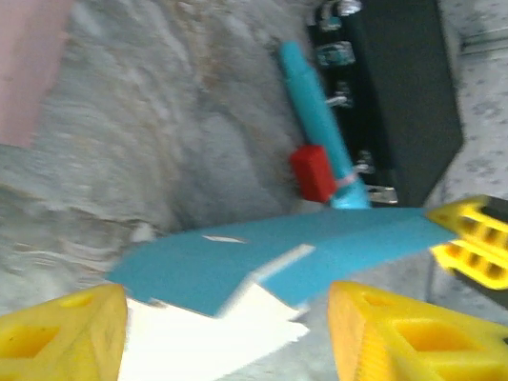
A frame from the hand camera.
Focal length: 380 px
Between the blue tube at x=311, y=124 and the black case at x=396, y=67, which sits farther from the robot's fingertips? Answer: The black case
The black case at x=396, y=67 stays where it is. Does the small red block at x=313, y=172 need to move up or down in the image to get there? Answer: Up
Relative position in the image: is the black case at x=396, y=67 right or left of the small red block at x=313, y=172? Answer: Right
